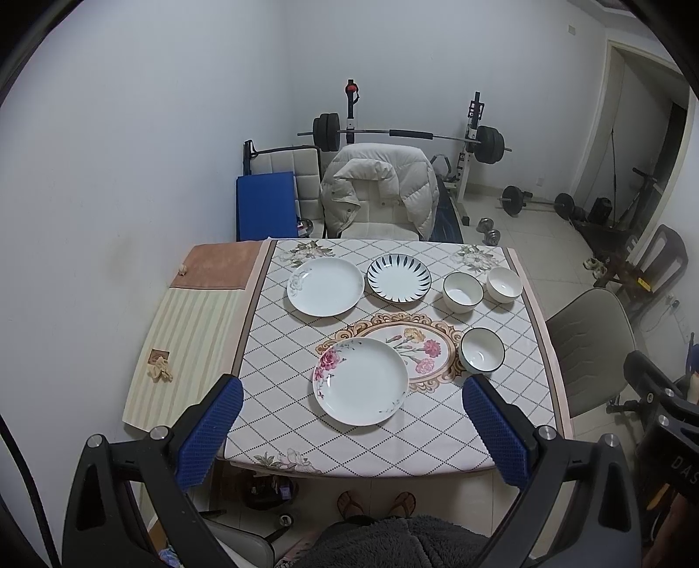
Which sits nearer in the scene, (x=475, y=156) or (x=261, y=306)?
(x=261, y=306)

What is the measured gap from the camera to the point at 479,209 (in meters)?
2.12

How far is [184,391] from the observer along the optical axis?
53.4 cm

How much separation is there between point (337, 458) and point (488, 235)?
6.153 feet

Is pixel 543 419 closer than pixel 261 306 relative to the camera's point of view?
Yes

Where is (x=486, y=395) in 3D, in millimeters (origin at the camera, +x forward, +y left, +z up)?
(100, -58, -42)

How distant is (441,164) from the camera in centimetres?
204.1

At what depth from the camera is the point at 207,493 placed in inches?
30.67

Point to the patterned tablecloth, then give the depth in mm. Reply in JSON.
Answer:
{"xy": [393, 428], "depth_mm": 488}

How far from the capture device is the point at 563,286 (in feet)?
5.11

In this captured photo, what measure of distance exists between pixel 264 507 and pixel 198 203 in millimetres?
1206

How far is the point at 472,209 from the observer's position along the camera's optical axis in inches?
82.80

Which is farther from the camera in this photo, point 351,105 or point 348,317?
point 351,105

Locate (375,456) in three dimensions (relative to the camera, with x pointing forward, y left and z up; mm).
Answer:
(454, -48, -309)

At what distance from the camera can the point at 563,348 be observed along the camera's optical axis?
0.68 metres

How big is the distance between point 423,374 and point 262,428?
1.194ft

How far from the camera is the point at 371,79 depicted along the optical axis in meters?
1.56

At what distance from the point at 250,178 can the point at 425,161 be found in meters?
0.82
